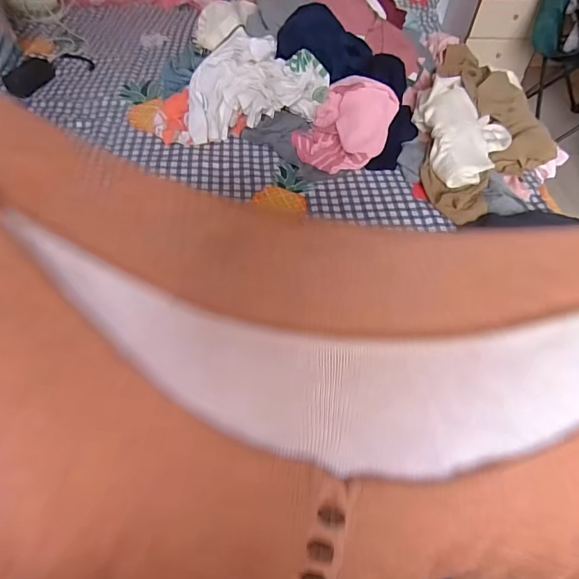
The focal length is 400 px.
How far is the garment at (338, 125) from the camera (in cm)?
87.5
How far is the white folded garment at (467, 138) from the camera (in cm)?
87.9
